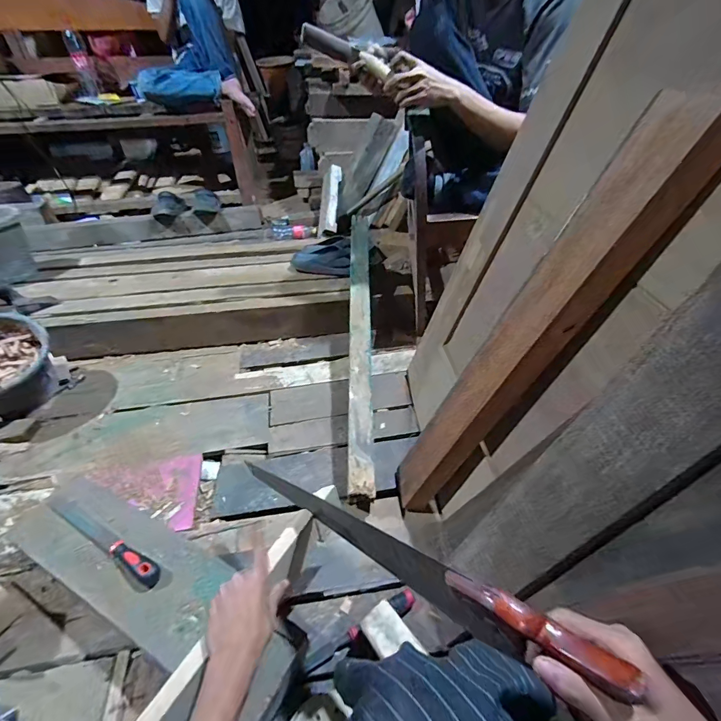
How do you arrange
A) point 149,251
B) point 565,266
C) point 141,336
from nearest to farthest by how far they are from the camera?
point 565,266, point 141,336, point 149,251

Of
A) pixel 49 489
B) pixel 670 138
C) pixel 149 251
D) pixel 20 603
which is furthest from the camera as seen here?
pixel 149 251

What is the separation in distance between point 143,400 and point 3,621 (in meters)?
0.522

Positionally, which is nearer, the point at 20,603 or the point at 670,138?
the point at 670,138

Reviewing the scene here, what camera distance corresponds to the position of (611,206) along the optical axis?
16.22 inches

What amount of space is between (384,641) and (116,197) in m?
2.402

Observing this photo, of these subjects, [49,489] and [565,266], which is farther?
[49,489]

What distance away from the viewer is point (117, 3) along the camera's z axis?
1.713 metres

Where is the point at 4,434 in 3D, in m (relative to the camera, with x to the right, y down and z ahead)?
(-0.872, 0.182, 0.906)

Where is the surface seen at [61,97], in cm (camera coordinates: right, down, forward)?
(-140.5, -123.6, 173.5)

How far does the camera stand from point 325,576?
2.224 feet

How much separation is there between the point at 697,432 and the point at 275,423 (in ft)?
2.760

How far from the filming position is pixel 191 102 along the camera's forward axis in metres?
1.803

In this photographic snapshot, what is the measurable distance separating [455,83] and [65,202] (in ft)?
6.718

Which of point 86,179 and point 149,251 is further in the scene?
point 86,179

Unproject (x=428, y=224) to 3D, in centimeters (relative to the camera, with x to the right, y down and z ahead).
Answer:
(17.8, -35.4, 96.1)

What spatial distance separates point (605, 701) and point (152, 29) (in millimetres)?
2690

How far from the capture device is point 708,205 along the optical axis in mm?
369

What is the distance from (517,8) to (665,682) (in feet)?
4.060

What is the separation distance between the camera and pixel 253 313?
3.785 feet

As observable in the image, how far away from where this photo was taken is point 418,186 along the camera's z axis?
0.918 m

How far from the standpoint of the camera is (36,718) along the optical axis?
21.25 inches

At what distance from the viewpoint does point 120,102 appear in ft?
5.891
